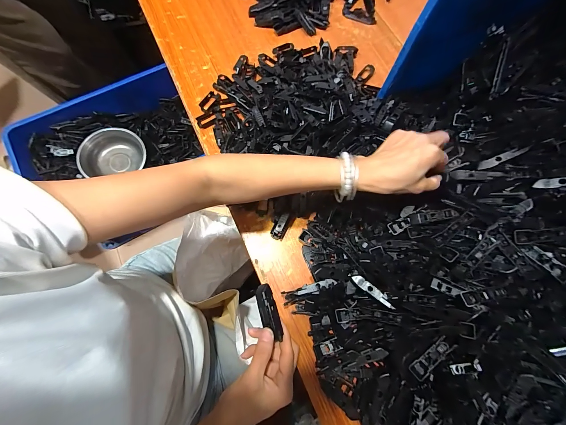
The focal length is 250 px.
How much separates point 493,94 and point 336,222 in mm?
312

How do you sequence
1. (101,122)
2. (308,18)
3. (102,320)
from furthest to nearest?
(101,122)
(308,18)
(102,320)

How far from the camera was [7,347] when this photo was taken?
0.150 meters

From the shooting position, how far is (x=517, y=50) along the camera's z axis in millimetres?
368

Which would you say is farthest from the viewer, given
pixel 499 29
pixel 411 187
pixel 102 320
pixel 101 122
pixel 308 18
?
pixel 101 122

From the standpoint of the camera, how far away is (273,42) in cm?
54.7

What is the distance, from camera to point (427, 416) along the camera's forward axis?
0.315 m

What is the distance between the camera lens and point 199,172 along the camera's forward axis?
291mm

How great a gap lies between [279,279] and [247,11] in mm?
602

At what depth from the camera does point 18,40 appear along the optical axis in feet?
2.083

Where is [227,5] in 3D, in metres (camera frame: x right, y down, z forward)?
(-0.131, -0.485, 0.576)

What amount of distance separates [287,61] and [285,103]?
0.139 meters

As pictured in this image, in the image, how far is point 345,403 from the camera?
343 mm

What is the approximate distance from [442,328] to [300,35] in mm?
622

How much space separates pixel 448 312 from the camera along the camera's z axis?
332mm

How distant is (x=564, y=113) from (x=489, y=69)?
0.119 m

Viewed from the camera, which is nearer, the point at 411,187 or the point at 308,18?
the point at 411,187

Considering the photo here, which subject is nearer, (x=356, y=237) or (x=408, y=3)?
(x=356, y=237)

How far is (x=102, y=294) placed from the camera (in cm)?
21.3

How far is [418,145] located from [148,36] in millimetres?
1043

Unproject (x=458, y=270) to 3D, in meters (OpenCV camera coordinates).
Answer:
(0.246, 0.081, 0.345)

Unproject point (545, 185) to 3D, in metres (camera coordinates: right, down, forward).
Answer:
(0.345, -0.035, 0.324)
